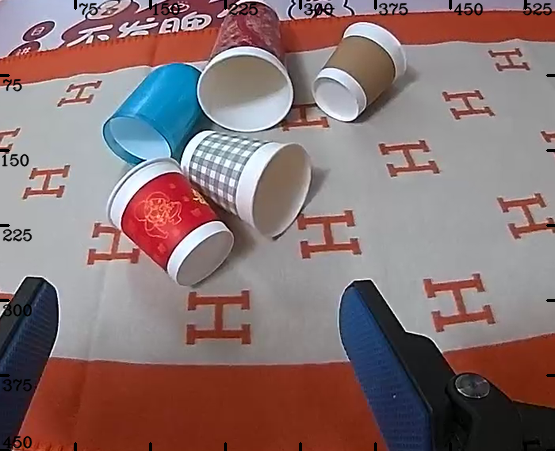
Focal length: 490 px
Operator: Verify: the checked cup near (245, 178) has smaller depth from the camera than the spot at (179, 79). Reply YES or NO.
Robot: YES
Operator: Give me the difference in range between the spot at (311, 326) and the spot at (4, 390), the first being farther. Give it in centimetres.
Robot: 27.0 centimetres
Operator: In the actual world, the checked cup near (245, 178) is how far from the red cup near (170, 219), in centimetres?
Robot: 6.3 centimetres
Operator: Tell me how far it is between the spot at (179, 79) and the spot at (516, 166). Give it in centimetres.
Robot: 34.4 centimetres
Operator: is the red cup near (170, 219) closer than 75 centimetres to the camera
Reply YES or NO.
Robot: YES
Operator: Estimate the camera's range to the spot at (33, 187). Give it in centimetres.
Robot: 46.1 centimetres
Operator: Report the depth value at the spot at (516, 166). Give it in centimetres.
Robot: 42.9 centimetres
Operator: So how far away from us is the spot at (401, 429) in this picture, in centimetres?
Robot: 8.9 centimetres
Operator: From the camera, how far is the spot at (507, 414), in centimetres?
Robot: 7.9 centimetres
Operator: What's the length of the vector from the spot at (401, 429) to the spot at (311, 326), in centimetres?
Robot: 26.3 centimetres
